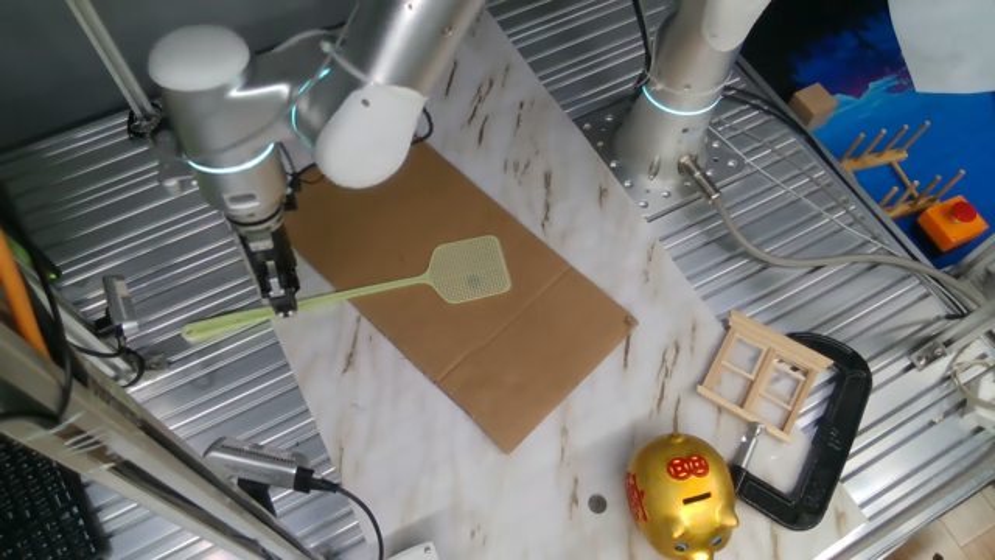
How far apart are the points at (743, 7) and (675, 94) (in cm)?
17.0
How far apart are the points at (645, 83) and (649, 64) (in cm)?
3.2
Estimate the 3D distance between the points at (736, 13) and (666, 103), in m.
0.188
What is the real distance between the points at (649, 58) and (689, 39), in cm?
9.9
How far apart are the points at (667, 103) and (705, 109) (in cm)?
6.1
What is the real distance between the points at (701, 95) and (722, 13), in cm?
16.6
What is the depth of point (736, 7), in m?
0.891
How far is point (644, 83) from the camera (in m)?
1.088
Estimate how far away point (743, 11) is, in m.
0.909
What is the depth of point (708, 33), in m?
0.936
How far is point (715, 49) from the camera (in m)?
0.964
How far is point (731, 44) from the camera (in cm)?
96.8
